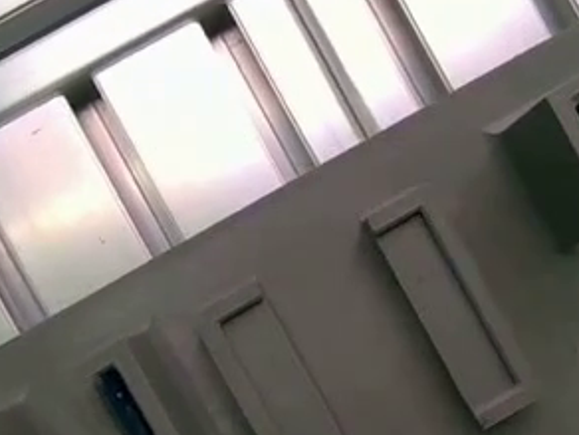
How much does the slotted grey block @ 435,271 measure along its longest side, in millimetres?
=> around 58 millimetres
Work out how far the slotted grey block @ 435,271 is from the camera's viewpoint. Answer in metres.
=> 0.189 metres or so.
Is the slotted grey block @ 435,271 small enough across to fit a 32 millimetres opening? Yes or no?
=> yes
